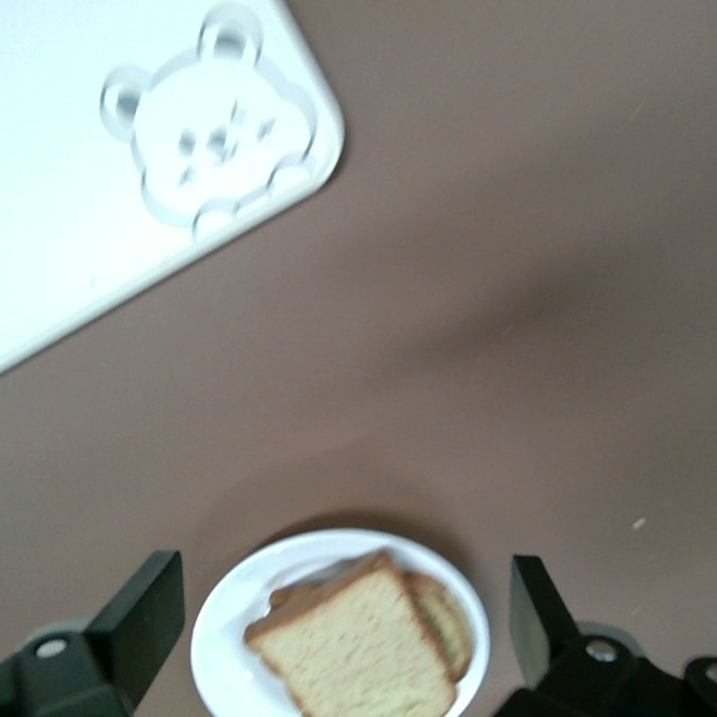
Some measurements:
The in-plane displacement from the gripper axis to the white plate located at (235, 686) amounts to 11 centimetres to the left and 23 centimetres down.
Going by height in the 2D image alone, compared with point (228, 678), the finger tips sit higher.
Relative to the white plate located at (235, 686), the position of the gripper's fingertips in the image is higher.
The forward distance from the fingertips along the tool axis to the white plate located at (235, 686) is 27 centimetres.
